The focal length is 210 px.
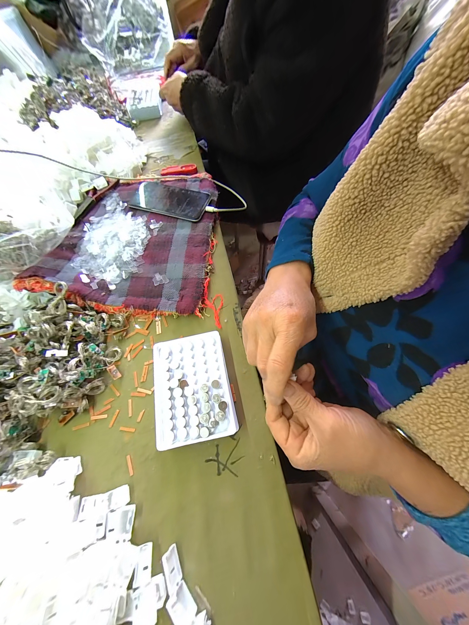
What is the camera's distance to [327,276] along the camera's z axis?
0.237 meters

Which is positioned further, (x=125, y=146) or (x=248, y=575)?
(x=125, y=146)

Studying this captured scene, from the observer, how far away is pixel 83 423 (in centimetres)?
27.9

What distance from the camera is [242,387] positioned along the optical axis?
0.281 metres

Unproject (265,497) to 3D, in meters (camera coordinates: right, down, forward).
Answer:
(0.034, 0.203, 0.227)

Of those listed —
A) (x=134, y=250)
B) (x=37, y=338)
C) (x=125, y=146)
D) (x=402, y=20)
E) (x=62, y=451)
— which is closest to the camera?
(x=62, y=451)

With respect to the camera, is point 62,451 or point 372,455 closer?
point 372,455

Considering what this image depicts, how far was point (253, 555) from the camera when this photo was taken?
0.210 meters

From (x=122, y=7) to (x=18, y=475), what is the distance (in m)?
1.599

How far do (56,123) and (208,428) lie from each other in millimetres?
777

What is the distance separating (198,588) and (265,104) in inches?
29.79

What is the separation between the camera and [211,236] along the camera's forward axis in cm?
39.1

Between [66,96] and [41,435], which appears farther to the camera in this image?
[66,96]

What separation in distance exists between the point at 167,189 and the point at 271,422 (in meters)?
0.465

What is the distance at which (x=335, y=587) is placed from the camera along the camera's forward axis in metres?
0.699

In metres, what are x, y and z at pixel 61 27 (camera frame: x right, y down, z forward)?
(-0.763, -1.261, 0.917)

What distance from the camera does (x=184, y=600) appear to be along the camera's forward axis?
0.199m

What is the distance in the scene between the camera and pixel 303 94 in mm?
441

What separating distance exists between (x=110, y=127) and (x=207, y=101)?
247 mm

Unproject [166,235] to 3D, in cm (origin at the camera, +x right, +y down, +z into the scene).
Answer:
(-12.9, -14.6, 39.1)

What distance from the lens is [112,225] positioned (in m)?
0.404

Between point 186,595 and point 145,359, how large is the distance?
0.247 metres

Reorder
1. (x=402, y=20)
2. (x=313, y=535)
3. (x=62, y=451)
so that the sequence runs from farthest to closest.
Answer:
(x=402, y=20) > (x=313, y=535) > (x=62, y=451)
